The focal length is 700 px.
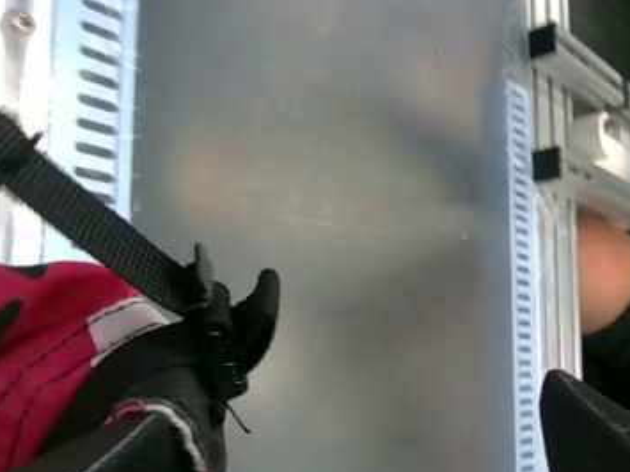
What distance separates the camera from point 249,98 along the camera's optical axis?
0.391 m

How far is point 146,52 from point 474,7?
0.329 metres

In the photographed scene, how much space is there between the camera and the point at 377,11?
1.584 ft

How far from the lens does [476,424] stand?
1.659ft

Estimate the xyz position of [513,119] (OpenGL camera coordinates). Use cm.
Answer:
(17.4, 10.2, -60.7)

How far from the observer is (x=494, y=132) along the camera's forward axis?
57.8cm

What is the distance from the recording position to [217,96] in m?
0.375

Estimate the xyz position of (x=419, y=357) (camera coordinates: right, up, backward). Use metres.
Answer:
(0.072, -0.083, -0.468)

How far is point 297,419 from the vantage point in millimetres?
381

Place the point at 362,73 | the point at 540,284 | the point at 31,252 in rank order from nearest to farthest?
1. the point at 31,252
2. the point at 362,73
3. the point at 540,284

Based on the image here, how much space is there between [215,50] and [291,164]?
2.87 inches

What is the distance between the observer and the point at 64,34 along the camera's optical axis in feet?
1.049

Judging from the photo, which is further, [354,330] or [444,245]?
[444,245]

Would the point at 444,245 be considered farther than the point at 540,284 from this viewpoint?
No

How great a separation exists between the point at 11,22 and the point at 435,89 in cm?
30.6

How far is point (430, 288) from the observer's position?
1.594 feet

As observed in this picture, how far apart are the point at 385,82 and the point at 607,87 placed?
0.348m

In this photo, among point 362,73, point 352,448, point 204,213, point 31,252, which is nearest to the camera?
point 31,252

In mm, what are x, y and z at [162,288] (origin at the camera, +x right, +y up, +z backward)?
(-32, -11, -150)

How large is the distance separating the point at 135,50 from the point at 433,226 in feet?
0.795

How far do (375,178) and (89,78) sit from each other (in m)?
0.194

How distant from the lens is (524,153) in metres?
0.614

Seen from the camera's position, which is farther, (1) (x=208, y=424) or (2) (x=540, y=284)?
(2) (x=540, y=284)
